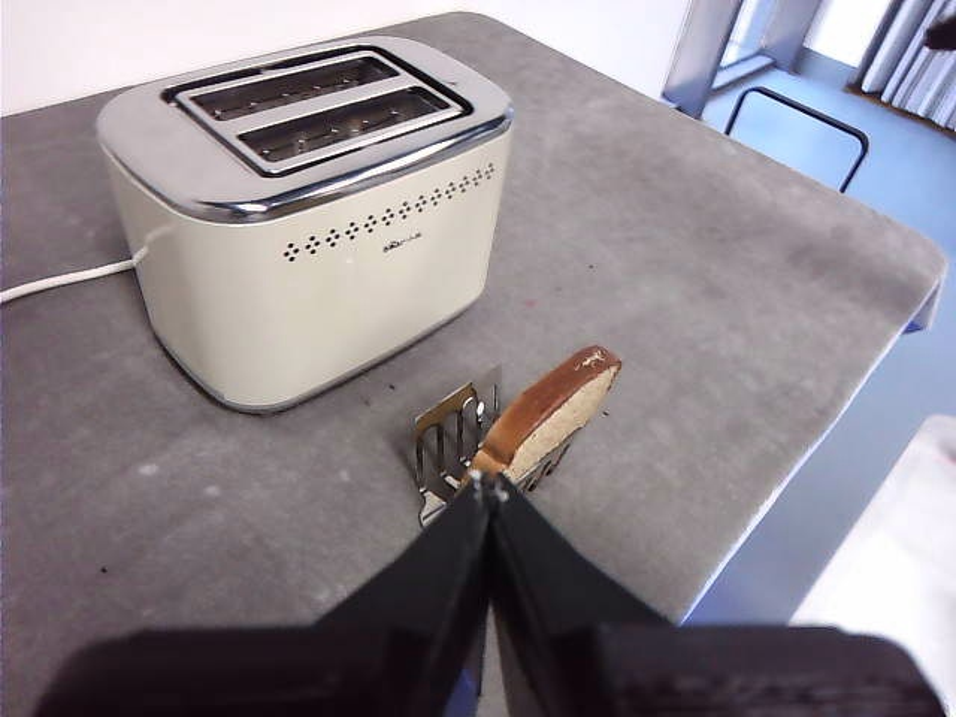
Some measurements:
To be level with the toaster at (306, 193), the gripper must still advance 25.6 cm.
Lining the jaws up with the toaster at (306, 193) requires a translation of 9.7 cm to the left and 2.8 cm up.
